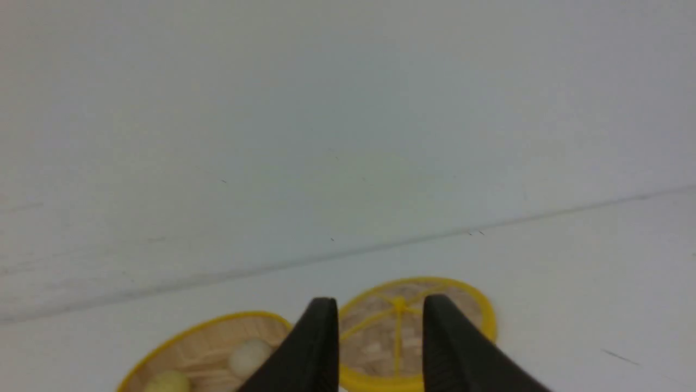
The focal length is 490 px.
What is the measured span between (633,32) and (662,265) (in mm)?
313

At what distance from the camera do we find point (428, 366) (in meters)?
0.11

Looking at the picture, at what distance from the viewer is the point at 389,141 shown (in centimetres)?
78.9

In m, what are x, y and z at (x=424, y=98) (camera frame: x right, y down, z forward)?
(0.101, -0.163, 0.751)

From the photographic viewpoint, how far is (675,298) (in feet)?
1.82

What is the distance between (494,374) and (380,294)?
0.59 metres

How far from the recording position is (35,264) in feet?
3.32

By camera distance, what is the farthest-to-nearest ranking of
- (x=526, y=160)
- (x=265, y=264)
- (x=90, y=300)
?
(x=90, y=300)
(x=265, y=264)
(x=526, y=160)

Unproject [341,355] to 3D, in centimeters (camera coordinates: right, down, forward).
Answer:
(-2.1, 18.1, 59.4)

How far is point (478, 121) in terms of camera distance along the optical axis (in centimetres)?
75.3

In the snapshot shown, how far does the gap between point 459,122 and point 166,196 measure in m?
0.54

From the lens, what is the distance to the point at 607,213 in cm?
77.2

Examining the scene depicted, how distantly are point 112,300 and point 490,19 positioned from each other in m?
0.89

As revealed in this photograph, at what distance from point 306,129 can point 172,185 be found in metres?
0.28

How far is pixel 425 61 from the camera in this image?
727 millimetres

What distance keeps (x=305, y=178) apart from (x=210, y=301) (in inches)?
11.19

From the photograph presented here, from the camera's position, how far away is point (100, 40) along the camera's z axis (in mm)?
782

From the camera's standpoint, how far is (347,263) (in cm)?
87.1

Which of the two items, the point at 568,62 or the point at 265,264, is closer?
the point at 568,62

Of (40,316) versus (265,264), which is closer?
(265,264)

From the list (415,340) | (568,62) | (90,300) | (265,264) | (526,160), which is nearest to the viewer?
(415,340)

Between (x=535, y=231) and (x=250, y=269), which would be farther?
(x=250, y=269)

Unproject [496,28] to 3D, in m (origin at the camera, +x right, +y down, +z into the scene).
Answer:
(0.192, -0.247, 0.694)
